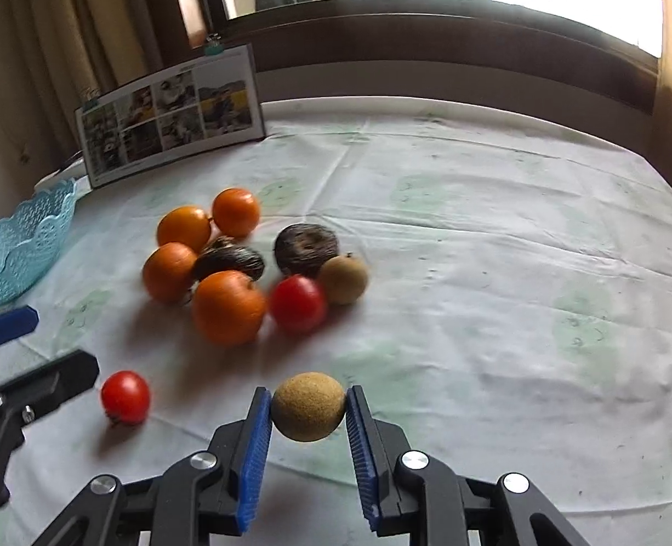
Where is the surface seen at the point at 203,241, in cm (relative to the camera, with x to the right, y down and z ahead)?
(-9.6, -2.4, 23.1)

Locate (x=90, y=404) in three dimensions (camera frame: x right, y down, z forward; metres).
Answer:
(-0.141, 0.072, 0.145)

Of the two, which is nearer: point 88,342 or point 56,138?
point 88,342

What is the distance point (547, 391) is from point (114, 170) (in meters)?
0.560

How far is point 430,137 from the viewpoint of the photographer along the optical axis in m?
0.361

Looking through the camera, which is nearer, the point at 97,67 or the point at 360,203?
the point at 360,203

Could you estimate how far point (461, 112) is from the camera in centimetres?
40.5

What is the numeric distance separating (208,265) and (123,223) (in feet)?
0.648

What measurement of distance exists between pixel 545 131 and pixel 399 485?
489mm

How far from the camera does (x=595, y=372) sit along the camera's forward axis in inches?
5.11

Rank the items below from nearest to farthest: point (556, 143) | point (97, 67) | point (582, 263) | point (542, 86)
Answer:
point (582, 263) < point (556, 143) < point (542, 86) < point (97, 67)

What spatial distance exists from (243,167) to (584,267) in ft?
1.103

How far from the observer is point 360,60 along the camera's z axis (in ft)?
2.130

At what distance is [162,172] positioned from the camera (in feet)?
1.304

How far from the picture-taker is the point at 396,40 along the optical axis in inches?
23.56

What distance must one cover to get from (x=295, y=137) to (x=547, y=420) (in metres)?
0.396

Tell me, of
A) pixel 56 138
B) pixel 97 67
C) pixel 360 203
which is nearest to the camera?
pixel 360 203

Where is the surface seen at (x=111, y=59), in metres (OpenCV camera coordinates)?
(-0.573, -0.600, 0.615)

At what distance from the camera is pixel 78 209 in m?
0.377

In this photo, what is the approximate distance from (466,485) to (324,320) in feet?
0.394

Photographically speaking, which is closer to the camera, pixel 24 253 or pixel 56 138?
pixel 24 253

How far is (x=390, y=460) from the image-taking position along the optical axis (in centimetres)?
7.2

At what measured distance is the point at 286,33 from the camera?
641 millimetres
